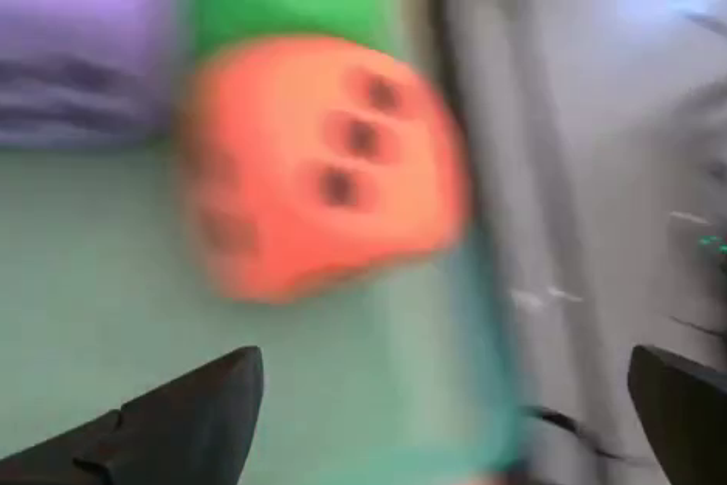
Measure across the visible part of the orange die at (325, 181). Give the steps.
Actual size: about 7.8 cm
Endpoints: (278, 39), (356, 271)
Size in the image = sqrt((356 - 278)^2 + (271 - 39)^2) = 245 px
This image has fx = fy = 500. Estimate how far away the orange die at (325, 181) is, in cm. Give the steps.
Distance = focal length * actual size / size in the image = 500 * 7.8 / 245 = 15.9 cm
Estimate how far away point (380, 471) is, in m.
0.233
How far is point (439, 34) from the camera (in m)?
0.301
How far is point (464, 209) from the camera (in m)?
0.279
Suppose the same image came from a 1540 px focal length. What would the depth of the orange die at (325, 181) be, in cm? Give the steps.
Distance = focal length * actual size / size in the image = 1540 * 7.8 / 245 = 49.0 cm
